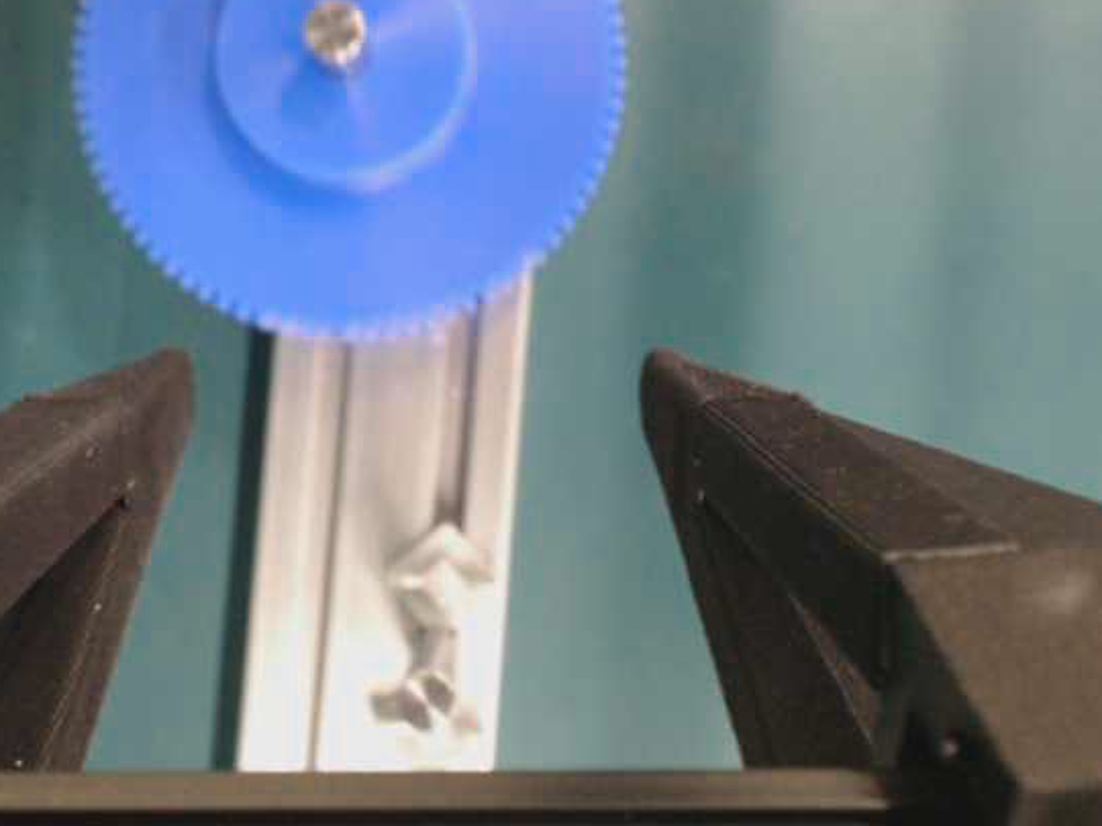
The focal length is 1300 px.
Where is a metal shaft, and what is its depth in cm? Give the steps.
Pixel: (337, 33)
Opposite edges: (314, 55), (360, 8)
Size in pixels = sqrt((360 - 314)^2 + (55 - 8)^2) = 66 px
Real size ≈ 1.4 cm
Depth = focal length * real size / size in pixels = 1300 * 1.4 / 66 = 27.6 cm
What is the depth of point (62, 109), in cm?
35.3
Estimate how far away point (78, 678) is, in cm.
13.0
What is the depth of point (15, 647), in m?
0.132
